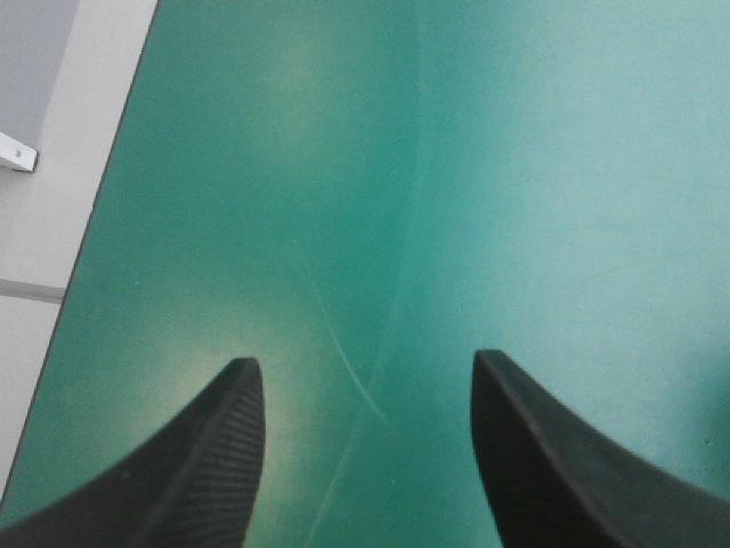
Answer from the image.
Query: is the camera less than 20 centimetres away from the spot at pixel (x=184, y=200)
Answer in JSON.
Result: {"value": false}
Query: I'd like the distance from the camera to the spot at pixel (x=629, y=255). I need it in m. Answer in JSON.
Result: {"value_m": 0.305}
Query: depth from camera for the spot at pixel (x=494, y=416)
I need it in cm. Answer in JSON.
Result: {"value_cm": 10.1}
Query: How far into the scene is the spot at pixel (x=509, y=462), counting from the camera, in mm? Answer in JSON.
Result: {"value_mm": 94}
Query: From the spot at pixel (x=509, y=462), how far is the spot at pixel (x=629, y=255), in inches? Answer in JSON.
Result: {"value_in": 9.6}
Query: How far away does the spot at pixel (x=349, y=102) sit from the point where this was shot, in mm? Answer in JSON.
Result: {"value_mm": 352}
